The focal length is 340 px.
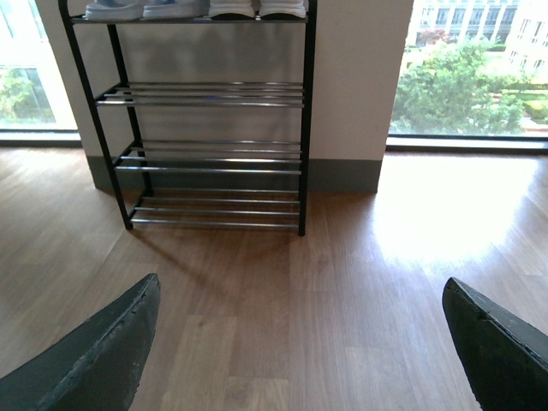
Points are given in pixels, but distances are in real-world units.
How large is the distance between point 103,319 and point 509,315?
0.312 feet

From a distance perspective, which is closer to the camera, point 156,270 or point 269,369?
point 269,369

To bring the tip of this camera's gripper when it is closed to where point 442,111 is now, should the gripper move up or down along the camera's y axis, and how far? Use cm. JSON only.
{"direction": "up", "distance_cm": 40.3}

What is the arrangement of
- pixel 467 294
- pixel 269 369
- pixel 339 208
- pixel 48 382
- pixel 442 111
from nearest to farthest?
pixel 48 382 < pixel 467 294 < pixel 269 369 < pixel 339 208 < pixel 442 111

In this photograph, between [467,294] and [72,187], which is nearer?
[467,294]

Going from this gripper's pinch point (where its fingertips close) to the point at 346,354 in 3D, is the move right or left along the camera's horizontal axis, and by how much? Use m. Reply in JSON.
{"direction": "right", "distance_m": 0.131}

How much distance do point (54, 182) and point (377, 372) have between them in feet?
3.921

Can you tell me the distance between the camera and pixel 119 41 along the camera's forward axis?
2.872ft

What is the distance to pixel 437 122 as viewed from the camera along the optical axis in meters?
1.337

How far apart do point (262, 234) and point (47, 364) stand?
0.892m

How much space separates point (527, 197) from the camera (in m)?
1.129

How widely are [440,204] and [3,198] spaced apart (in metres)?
1.424

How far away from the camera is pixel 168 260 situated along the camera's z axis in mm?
867

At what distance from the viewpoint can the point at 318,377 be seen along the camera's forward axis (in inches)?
24.32

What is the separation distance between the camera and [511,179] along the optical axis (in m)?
1.218

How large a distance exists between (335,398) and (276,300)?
0.239 m

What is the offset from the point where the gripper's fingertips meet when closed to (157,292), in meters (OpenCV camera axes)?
(-0.041, 0.001, -0.004)

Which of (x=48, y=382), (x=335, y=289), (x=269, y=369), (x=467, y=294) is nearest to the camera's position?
(x=48, y=382)

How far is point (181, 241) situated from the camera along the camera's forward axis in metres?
0.926

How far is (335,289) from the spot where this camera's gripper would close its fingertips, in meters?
0.719

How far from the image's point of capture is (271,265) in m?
0.853

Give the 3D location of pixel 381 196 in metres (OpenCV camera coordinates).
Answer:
(0.353, -0.043, 1.123)

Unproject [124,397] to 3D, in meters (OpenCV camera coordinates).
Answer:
(-0.036, 0.045, 0.080)

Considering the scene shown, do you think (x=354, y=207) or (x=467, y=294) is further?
(x=354, y=207)

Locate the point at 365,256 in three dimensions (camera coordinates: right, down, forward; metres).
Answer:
(0.235, 0.122, 0.883)

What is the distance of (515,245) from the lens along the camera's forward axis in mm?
927

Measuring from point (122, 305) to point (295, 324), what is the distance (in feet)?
2.199
